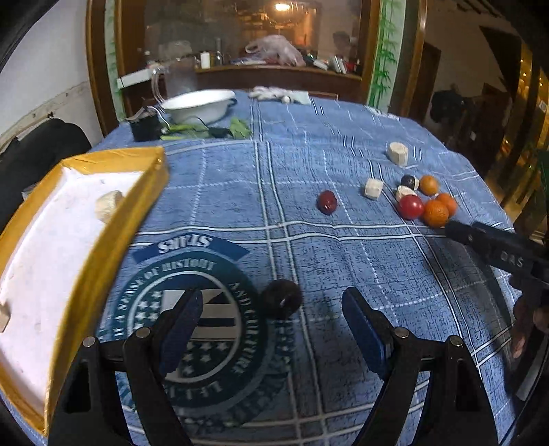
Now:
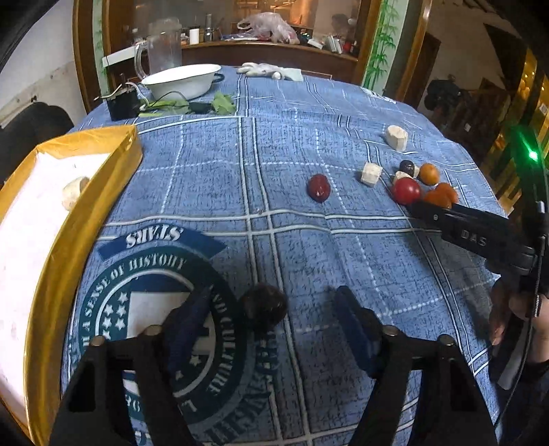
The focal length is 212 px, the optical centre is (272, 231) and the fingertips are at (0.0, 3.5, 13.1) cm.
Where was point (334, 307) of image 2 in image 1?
[342, 300]
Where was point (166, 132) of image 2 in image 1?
[189, 155]
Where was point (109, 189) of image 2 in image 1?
[142, 203]
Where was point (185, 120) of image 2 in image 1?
[206, 144]
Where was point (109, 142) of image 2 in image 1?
[138, 162]
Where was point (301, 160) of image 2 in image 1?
[311, 179]
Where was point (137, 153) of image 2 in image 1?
[165, 172]
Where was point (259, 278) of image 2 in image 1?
[278, 276]
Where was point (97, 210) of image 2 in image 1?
[131, 221]
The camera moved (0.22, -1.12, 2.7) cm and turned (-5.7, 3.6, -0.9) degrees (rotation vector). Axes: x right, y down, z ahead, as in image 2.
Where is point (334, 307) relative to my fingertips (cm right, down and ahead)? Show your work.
In image 1: (342, 300)
Lens distortion: small
With the camera's turn undone = (342, 300) rotated by (5.7, -3.6, 0.9) degrees = (325, 277)
Shift in y = 277 - 307 = -30 px
Pixels from centre = 277 - 231 = 46 px
Depth = (focal length * move down - pixels from centre * move ahead) / shift = (212 * (-1.12) - 46 * 2.7) / (-30) = (-237.44 - 124.2) / (-30) = -361.64 / (-30) = 12.1 cm
Right of the camera: about 3.8 cm
Down from the camera: about 4.6 cm
Offset = (right, down, depth) - fingertips = (3.8, 4.6, 12.1) - (0.0, 3.5, 13.1) = (3.8, 1.1, -1.0) cm
Is that point where the fingertips would close? maybe
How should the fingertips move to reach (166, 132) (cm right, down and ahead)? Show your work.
In image 1: (189, 155)
Lens distortion: too large to triangulate
Depth: about 21.0 cm
Right of the camera: about -12.7 cm
Down from the camera: about -11.9 cm
Offset = (right, down, depth) - fingertips = (-12.7, -11.9, 21.0) - (0.0, 3.5, 13.1) = (-12.7, -15.4, 7.9) cm
Is that point where the fingertips would close? no
